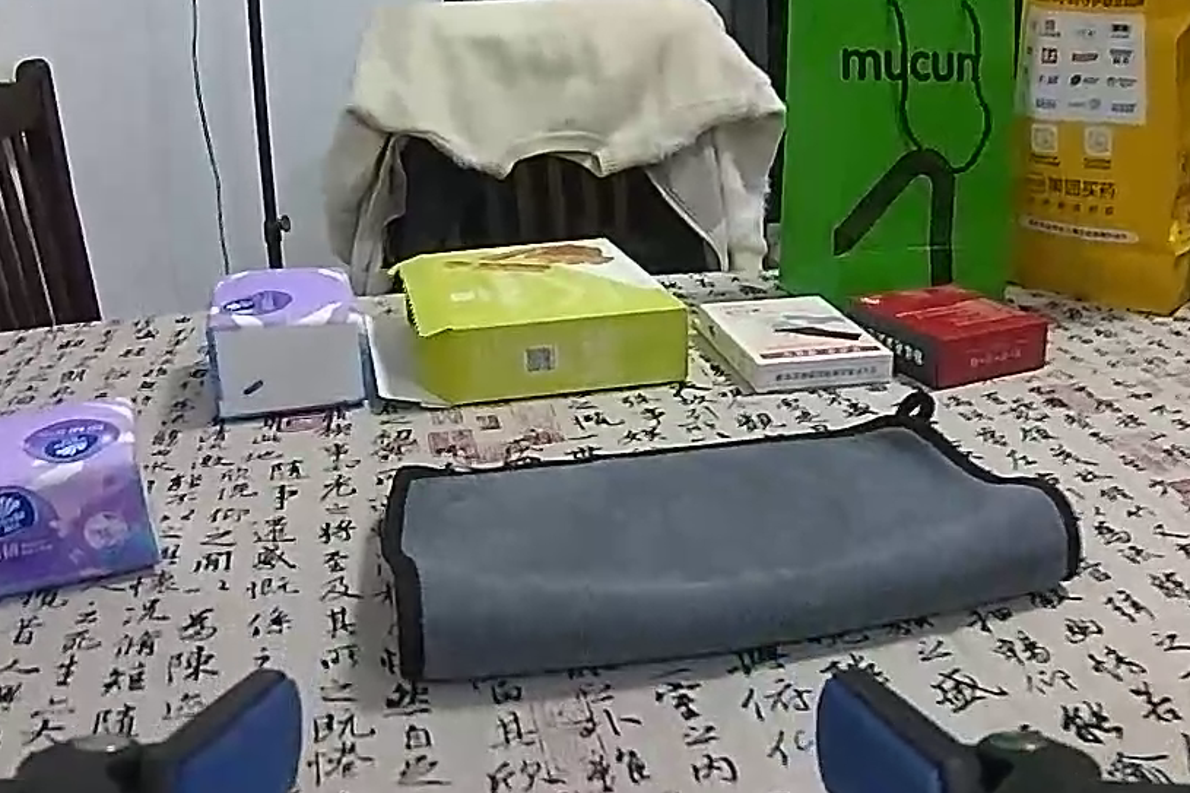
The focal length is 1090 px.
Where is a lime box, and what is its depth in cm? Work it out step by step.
Position in the image: (540, 324)
Edges: (412, 332), (685, 308)
Size in the image = √((685 − 412)² + (332 − 308)²) = 274 px
Real size ≈ 17.1 cm
Depth = focal length × real size ÷ size in the image = 1090 × 17.1 ÷ 274 = 68.0 cm
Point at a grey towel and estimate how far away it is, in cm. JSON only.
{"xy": [723, 551], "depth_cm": 44.8}
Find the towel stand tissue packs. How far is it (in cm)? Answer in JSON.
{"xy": [15, 507], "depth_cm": 44.5}
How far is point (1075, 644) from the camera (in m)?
0.406
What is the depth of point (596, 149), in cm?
158.8
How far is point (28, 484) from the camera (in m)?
0.445
